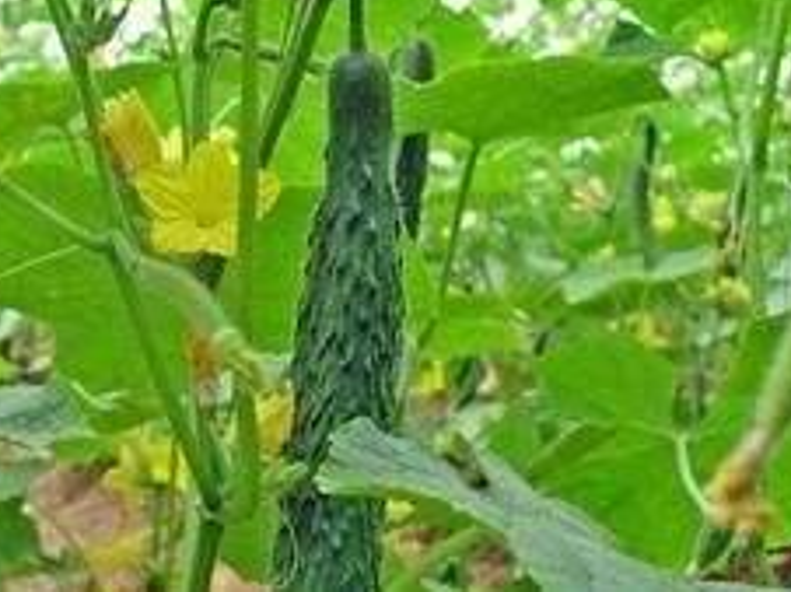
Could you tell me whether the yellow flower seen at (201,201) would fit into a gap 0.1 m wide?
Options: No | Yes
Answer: Yes
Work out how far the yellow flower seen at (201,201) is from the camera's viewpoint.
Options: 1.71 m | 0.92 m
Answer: 1.71 m
